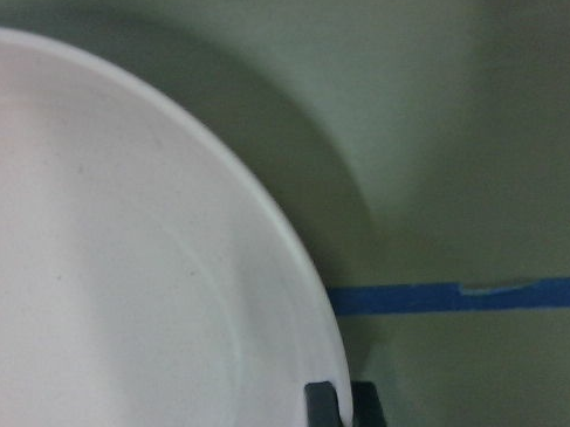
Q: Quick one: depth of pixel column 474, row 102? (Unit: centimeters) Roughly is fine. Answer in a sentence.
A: From the lens, pixel column 474, row 102 is about 18 centimeters away.
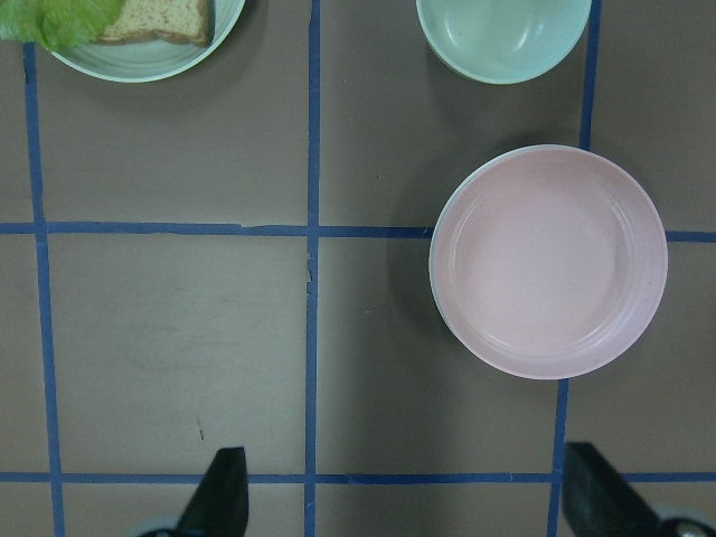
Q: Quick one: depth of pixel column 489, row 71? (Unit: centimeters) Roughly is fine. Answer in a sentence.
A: From the lens, pixel column 489, row 71 is about 44 centimeters away.
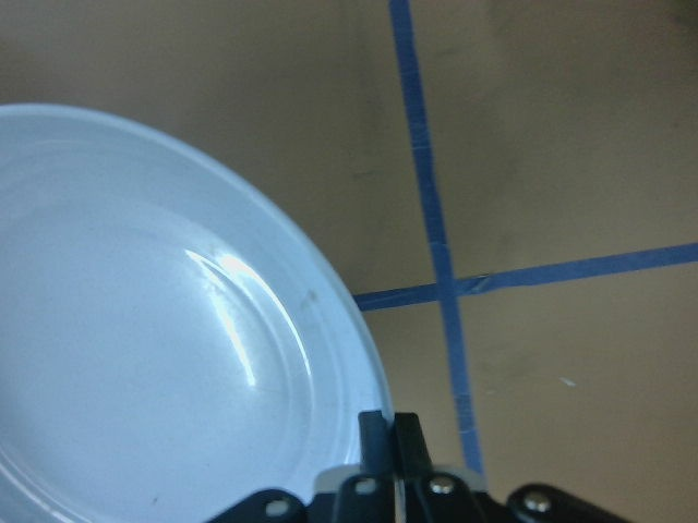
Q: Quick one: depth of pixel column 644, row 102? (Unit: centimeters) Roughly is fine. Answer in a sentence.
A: From the lens, pixel column 644, row 102 is about 25 centimeters away.
